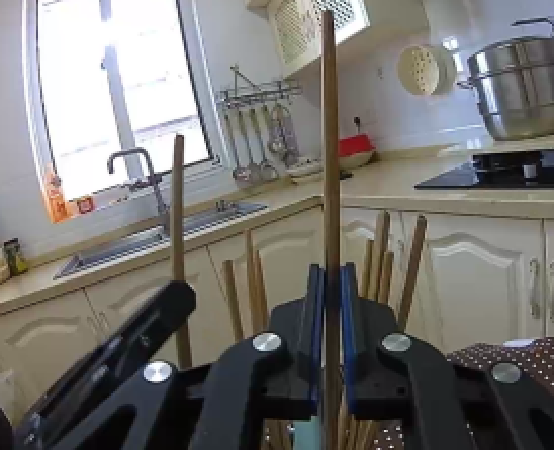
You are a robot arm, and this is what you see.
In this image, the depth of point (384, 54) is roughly 4.6 ft.
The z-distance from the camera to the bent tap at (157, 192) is 4.6 ft.
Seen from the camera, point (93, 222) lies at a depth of 4.7 ft.
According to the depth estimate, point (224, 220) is 3.9 ft from the camera.
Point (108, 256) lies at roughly 3.7 ft from the camera.
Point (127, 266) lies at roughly 3.2 ft from the camera.
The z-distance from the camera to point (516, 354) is 1.0 ft.
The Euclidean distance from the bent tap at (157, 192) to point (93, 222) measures 1.2 ft.
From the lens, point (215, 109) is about 5.2 ft away.
